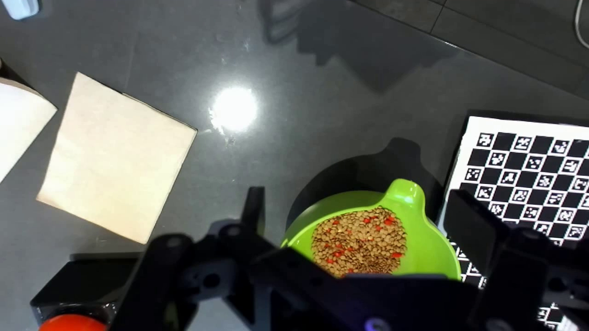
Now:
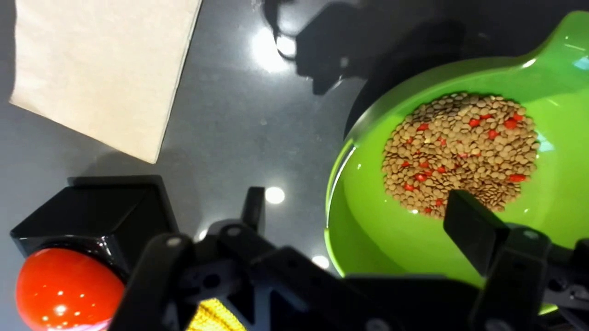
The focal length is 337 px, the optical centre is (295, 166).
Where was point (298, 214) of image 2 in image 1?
hidden
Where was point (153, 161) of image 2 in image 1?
[145, 241]
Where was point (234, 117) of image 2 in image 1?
[209, 212]
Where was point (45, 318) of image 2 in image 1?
out of view
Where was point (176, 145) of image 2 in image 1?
[164, 230]
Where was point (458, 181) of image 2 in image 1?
[361, 256]
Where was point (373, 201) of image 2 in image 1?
hidden
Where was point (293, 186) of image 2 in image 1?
hidden
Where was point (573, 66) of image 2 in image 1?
[402, 203]
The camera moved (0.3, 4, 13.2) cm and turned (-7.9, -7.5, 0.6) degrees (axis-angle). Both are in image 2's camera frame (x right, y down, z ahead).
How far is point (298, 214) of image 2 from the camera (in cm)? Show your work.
Same point in image 1: hidden, so can't triangulate
Estimated depth ≈ 32.4 cm
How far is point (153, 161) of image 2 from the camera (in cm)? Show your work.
Same point in image 1: (145, 241)
Lens distortion: small
Without the rotation = (145, 241) rotated by (7.9, 7.5, -0.6) degrees = (198, 192)
Disparity in x = 198 − 153 = 45 px
Pixels from centre = 198 − 295 = -97 px
Depth = (focal length × move right − pixels from centre × move ahead) ÷ disparity = (337 × 0.3 − (-97) × 13.2) ÷ 45 = (101.1 − (-1280.4)) ÷ 45 = 1381.5 ÷ 45 = 30.7 cm
